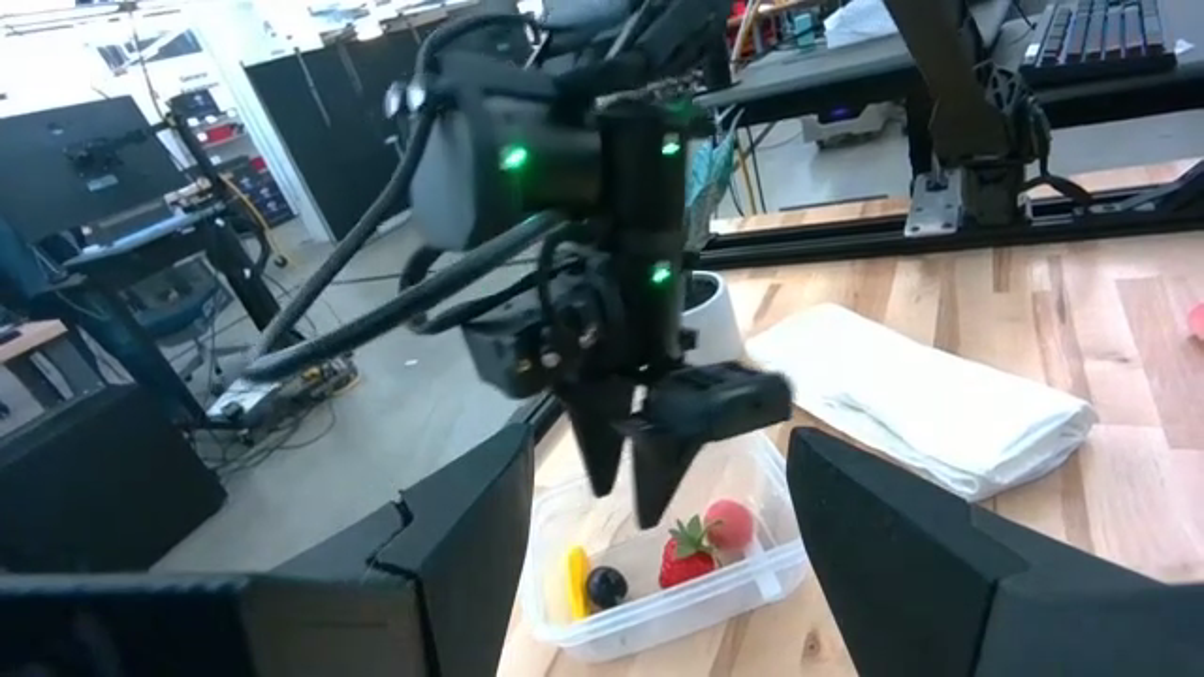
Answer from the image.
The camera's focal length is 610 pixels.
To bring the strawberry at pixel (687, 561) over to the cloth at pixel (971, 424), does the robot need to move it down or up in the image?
up
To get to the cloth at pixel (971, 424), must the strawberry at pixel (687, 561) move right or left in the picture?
right
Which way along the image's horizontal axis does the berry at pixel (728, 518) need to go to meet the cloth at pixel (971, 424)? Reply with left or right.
right
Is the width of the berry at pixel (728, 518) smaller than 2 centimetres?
no
